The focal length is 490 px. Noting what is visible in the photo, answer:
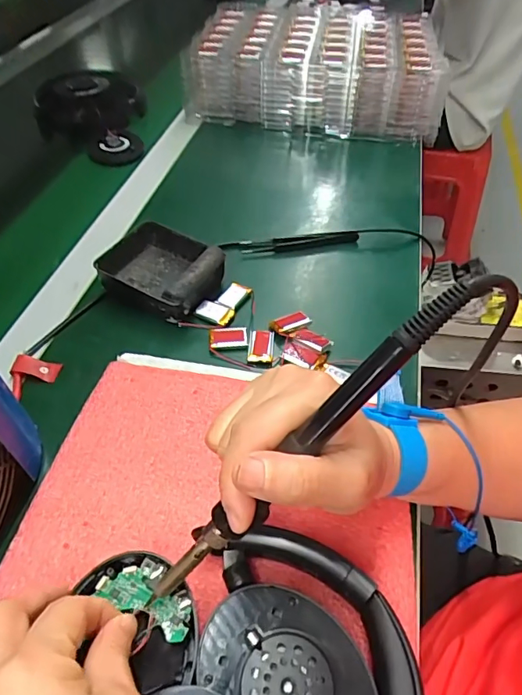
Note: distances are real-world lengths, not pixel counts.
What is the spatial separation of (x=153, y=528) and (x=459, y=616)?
0.907 feet

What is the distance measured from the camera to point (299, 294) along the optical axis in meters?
0.467

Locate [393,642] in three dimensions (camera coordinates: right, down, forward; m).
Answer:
(0.063, 0.141, 0.233)

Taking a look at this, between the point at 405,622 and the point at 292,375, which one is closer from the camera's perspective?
the point at 292,375

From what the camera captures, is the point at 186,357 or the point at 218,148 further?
the point at 218,148

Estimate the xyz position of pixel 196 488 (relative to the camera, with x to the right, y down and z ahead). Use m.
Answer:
(-0.041, 0.090, 0.312)

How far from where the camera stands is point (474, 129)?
1230mm

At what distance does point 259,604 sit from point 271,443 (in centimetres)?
9.0

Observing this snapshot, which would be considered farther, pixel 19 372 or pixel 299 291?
pixel 299 291

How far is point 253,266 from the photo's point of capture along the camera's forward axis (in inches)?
19.47

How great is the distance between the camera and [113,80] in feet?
2.361

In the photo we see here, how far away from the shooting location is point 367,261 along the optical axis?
1.625 feet

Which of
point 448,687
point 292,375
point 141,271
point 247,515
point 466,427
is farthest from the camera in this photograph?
point 141,271

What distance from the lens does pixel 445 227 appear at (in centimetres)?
183.9

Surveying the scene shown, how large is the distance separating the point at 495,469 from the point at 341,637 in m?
0.140

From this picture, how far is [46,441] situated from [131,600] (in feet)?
0.461

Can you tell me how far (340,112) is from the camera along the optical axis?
650mm

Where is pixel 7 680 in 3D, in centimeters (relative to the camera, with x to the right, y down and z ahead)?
(-8.6, 11.3, 16.6)

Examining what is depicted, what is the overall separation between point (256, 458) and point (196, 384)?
0.175 m

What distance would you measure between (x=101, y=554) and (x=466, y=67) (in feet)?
3.969

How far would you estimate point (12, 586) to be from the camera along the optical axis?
0.885ft

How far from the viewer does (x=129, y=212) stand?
841 mm

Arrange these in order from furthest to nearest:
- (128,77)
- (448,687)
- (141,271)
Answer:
(128,77) > (141,271) > (448,687)
